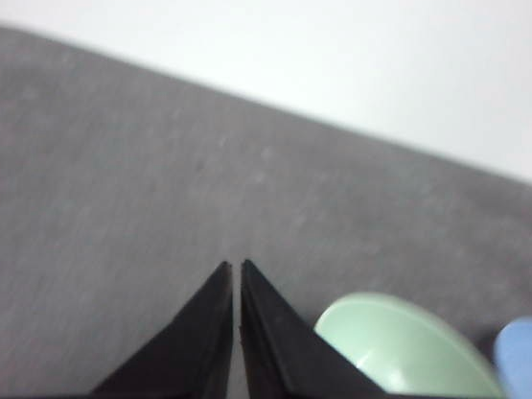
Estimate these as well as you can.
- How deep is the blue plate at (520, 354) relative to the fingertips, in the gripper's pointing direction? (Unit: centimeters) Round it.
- about 20 cm
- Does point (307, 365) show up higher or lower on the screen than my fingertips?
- lower
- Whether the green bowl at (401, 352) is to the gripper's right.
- yes
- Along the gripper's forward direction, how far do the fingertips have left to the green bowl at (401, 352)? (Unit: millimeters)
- about 153 mm
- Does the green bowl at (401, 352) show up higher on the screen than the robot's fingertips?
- no
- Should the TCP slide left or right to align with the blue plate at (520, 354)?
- right
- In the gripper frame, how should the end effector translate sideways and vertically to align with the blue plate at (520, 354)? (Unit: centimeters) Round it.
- right 25 cm and down 22 cm
